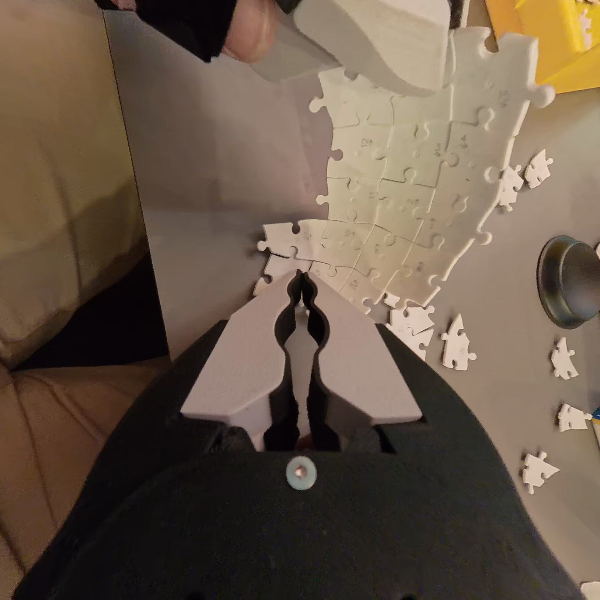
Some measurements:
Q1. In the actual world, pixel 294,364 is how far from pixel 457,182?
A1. 12.2 cm

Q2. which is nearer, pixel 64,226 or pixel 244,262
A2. Pixel 244,262

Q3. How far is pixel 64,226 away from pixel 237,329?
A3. 17.0 cm

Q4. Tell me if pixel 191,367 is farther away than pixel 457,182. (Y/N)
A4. N

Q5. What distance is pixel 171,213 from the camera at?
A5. 13.4 cm

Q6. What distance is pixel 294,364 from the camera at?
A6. 15.2 cm

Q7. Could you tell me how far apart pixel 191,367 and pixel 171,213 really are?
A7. 9.5 cm

